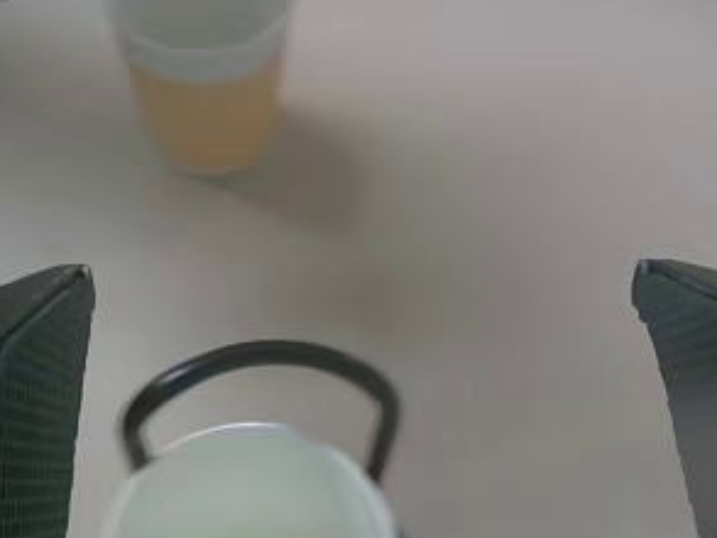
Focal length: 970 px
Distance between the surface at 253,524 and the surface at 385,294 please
about 105 mm
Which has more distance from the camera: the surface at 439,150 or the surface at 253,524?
the surface at 439,150
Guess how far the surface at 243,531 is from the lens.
about 296 mm
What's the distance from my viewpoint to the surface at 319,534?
about 285 mm
